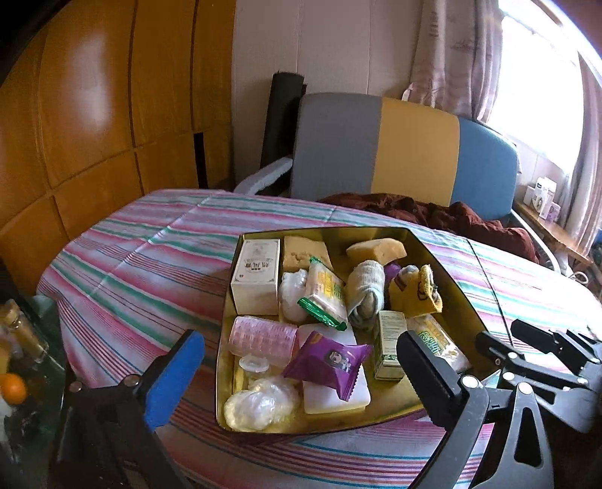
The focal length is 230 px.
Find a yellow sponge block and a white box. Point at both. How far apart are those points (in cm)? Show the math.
Yellow sponge block: pixel (383, 250), depth ≈ 30.0 cm
White box: pixel (254, 284), depth ≈ 24.7 cm
Gap across the image ≈ 16.9 cm
Depth gap = 30.0 - 24.7 = 5.3 cm
Total distance = √(gap across the image² + depth gap²) = √(16.9² + 5.3²) = 17.7 cm
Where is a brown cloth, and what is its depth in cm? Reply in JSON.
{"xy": [458, 219], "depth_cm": 69.3}
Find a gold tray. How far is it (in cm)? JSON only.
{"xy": [394, 400], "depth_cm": 18.6}
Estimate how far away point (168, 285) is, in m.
0.312
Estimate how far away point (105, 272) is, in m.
0.324
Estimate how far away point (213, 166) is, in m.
1.154
